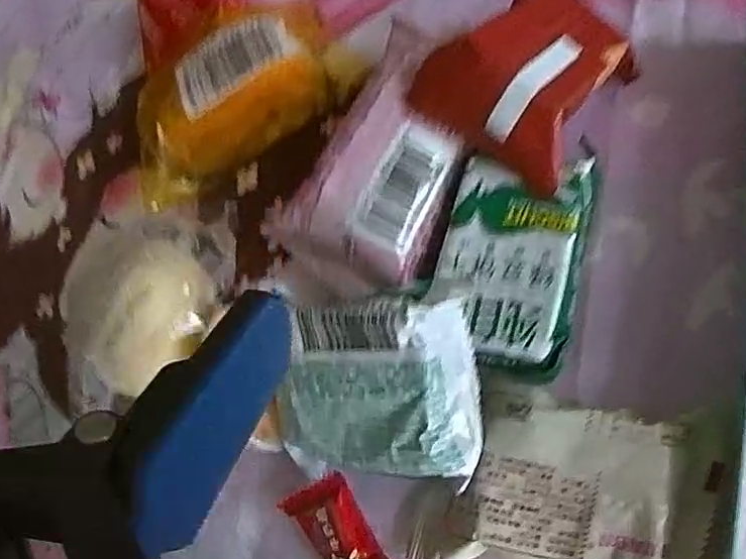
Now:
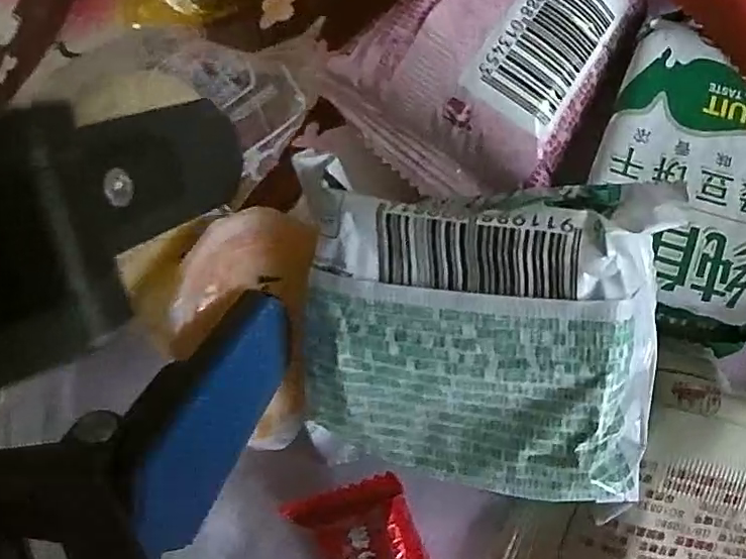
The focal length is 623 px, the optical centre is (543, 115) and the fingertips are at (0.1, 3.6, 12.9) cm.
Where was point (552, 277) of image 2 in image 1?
[385, 338]
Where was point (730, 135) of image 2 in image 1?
[523, 234]
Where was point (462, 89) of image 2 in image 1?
[349, 230]
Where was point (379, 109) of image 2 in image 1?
[309, 247]
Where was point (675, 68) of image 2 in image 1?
[486, 192]
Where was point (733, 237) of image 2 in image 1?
[526, 302]
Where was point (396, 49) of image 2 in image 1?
[308, 210]
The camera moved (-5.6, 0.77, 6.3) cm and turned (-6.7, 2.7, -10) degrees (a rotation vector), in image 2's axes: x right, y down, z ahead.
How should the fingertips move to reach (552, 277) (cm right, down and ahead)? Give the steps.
Same point in image 1: (385, 338)
Lens distortion: too large to triangulate
Depth by eye ≈ 8.7 cm
Right of the camera = (x - centre x) · depth / focal length = (552 - 543) · 8.7 / 623 = 0.1 cm
Down from the camera = (y - centre y) · depth / focal length = (277 - 115) · 8.7 / 623 = 2.3 cm
Offset = (right, down, depth) - fingertips = (0.1, 2.3, 8.7) - (0.1, 3.6, 12.9) = (0.0, -1.3, -4.2) cm
Would the fingertips close on that exact spot? no
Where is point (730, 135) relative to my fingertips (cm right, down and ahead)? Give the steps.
Same point in image 1: (523, 234)
Lens distortion: small
Corrected for the turn = (523, 234) rotated by (6.7, -2.7, 10) degrees = (480, 153)
Shift in x = 480 - 730 = -250 px
Pixels from centre = 480 - 543 = -63 px
Depth = (focal length · move right - pixels from centre · move ahead) / shift = (623 · (-5.6) - (-63) · 6.3) / (-250) = (-3488.8 - (-396.9)) / (-250) = -3091.9 / (-250) = 12.4 cm
Right of the camera = (x - centre x) · depth / focal length = (730 - 543) · 12.4 / 623 = 3.7 cm
Down from the camera = (y - centre y) · depth / focal length = (135 - 115) · 12.4 / 623 = 0.4 cm
Offset = (right, down, depth) - fingertips = (3.7, 0.4, 12.4) - (0.1, 3.6, 12.9) = (3.6, -3.2, -0.5) cm
Would the fingertips close on that exact spot? no
